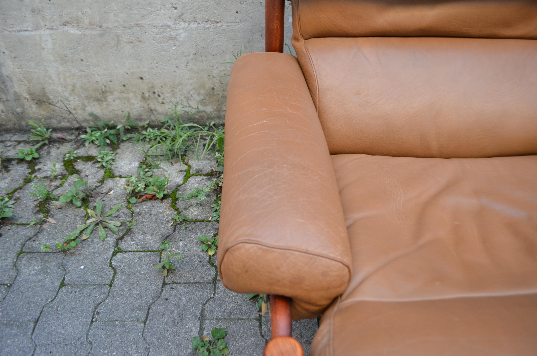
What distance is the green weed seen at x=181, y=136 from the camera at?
The camera is 120.1 cm from the green weed seen at x=181, y=136.

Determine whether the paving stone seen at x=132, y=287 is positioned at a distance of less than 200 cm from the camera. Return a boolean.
True

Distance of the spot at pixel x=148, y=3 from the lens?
Maybe 104.5 cm.

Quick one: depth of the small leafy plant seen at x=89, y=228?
Approximately 95.8 cm.

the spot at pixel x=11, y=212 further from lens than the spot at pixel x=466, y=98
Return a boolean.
True

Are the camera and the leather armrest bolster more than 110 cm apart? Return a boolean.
False

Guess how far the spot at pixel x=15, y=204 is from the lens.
Roughly 102.5 cm.

